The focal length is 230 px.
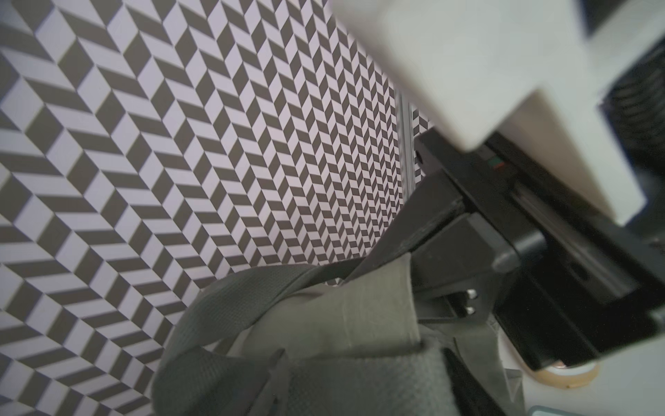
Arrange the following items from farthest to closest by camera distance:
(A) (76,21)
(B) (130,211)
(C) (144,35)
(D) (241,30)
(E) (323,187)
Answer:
(E) (323,187) > (D) (241,30) > (B) (130,211) > (C) (144,35) > (A) (76,21)

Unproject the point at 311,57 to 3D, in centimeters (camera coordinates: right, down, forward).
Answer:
(-6.3, -26.6, 40.7)

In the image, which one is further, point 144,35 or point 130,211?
point 130,211

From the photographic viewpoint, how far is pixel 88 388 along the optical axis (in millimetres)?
282

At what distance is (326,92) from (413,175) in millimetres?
410

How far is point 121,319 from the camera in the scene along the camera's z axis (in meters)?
0.293

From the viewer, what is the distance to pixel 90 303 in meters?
0.269

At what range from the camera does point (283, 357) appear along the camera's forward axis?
0.278 ft

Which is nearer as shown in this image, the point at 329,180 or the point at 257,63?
the point at 257,63

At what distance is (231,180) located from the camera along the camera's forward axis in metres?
0.355

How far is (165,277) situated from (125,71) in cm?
23.3

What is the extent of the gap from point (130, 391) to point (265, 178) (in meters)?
0.334

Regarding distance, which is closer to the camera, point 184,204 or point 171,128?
point 171,128

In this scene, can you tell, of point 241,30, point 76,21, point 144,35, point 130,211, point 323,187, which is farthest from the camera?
point 323,187

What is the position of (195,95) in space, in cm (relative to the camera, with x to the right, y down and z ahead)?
(-19.5, -14.8, 29.7)

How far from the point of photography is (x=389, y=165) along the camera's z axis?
2.156 ft

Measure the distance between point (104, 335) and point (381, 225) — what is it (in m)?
0.590

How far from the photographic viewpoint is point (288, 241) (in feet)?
1.510

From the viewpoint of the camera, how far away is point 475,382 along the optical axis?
0.070 m

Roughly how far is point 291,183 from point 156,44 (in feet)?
0.786

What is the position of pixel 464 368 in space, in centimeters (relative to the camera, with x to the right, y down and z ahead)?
(3.7, 4.4, 7.3)

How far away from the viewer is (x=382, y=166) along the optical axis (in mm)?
635

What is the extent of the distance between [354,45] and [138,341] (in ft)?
1.935
